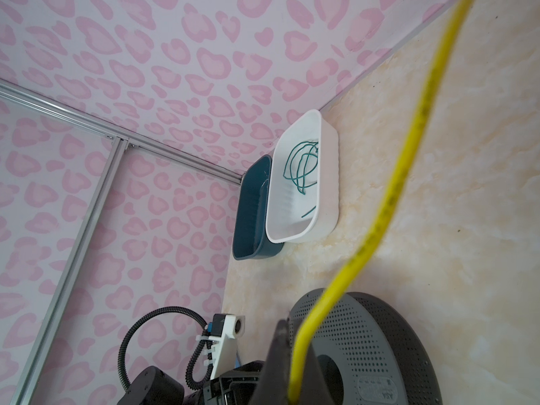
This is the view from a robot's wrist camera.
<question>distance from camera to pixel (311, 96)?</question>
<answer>That's 54.3 centimetres.</answer>
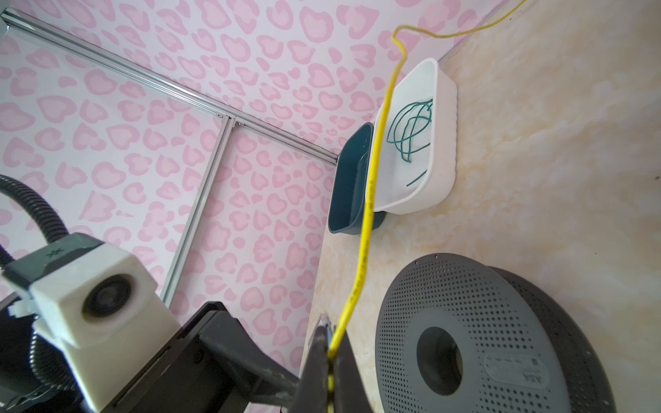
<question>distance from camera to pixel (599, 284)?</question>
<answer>That's 19.1 centimetres.</answer>
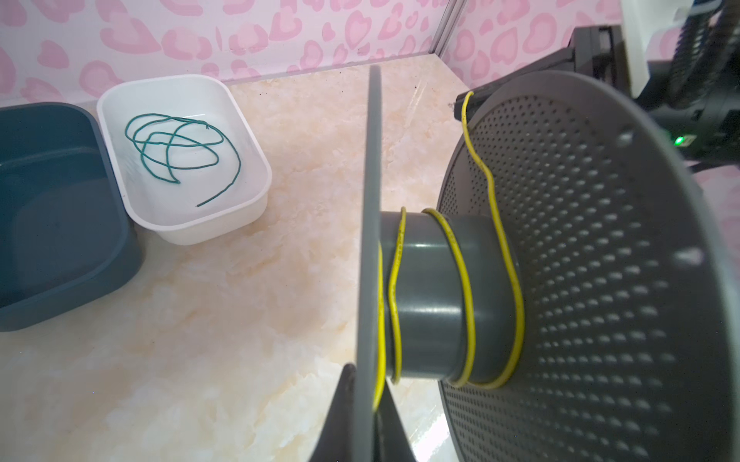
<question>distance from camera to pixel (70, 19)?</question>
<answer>That's 35.5 centimetres.</answer>
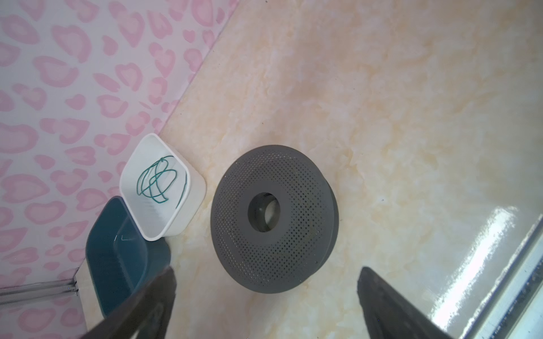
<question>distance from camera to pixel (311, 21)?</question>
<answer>That's 42.5 centimetres.</answer>
